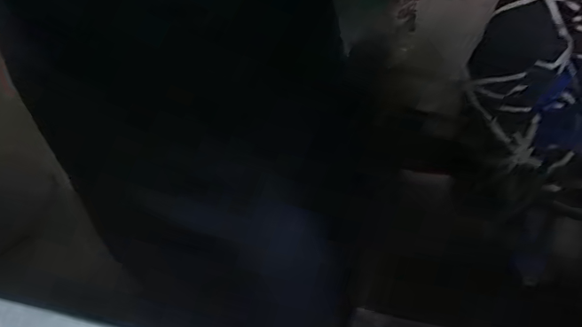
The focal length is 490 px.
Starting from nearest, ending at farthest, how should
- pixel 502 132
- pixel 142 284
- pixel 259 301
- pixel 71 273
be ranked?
1. pixel 502 132
2. pixel 259 301
3. pixel 142 284
4. pixel 71 273

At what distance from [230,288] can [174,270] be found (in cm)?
9.4

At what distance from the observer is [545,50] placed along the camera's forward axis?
23.06 inches

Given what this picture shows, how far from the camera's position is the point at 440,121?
21.25 inches

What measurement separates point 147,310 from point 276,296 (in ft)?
0.628

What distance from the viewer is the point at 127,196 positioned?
2.325ft

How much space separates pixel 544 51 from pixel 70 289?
1041 mm

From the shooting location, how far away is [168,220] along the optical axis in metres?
0.689

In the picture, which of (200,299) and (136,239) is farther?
(136,239)

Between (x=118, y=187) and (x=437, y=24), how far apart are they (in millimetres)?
487

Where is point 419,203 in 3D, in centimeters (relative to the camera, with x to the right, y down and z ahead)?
(13.0, 4.1, 51.3)

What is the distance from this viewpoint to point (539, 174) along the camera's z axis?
1.570 ft

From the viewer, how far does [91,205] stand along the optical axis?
0.699 m

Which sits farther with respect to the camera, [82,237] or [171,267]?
[82,237]

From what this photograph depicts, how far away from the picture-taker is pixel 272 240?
0.610 metres

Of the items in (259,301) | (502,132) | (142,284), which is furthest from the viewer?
(142,284)

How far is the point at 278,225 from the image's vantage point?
0.616 meters

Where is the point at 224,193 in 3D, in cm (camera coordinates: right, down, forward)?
(-9.4, 4.2, 68.0)

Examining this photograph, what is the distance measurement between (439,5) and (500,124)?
0.216 metres

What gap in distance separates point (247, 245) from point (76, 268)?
692mm

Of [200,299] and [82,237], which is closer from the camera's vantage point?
[200,299]

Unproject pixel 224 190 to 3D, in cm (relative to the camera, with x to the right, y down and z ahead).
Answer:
(-9.4, 3.9, 68.2)

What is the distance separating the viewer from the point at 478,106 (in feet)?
1.776
